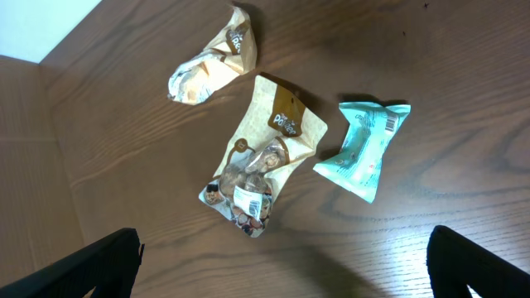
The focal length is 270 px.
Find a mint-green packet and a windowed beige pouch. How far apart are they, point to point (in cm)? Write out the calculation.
Mint-green packet: pixel (363, 149), depth ≈ 31.7 cm
Windowed beige pouch: pixel (265, 157), depth ≈ 38.7 cm
Difference in the image plane ≈ 11.7 cm
Depth difference = 38.7 - 31.7 = 7.0 cm
Straight-line distance = sqrt(difference in the image plane^2 + depth difference^2) = sqrt(11.7^2 + 7.0^2) = 13.6 cm
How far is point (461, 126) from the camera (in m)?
0.317
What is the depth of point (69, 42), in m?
0.636
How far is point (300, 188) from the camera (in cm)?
40.3
